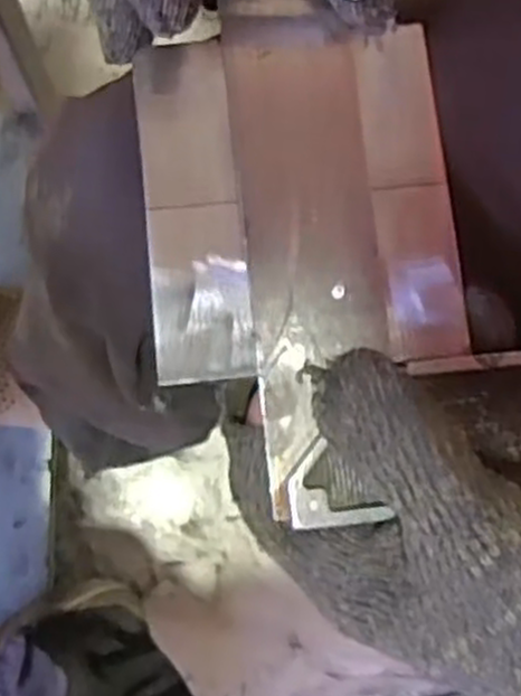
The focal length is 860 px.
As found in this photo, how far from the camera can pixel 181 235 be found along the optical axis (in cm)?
27.4

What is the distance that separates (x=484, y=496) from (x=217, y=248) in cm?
10.4

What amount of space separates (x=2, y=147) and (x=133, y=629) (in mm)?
416

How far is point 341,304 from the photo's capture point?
0.929 feet

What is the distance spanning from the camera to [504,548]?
0.794 ft

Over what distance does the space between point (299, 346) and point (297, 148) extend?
65 millimetres

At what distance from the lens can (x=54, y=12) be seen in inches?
35.63

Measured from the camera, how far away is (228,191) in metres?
0.278

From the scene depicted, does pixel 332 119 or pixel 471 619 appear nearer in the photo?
pixel 471 619

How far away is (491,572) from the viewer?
0.243 meters

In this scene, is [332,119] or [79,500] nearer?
[332,119]

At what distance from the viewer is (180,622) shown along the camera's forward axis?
871mm

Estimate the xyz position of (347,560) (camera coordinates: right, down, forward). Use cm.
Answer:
(2.5, 6.1, 27.5)

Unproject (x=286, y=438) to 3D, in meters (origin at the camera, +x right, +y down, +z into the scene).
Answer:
(0.007, 0.027, 0.278)

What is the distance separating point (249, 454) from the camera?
0.932 ft

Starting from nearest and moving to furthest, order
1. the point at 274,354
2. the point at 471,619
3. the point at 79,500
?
the point at 471,619 → the point at 274,354 → the point at 79,500

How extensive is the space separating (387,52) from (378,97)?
1.6 cm

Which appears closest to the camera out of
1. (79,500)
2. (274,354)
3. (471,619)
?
(471,619)

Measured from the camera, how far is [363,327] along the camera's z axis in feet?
0.933

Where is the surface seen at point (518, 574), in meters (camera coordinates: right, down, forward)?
(0.064, 0.055, 0.242)

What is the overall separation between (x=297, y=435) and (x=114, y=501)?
2.056 feet

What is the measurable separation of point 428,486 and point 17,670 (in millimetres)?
446

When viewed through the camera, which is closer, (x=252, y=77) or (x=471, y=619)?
(x=471, y=619)
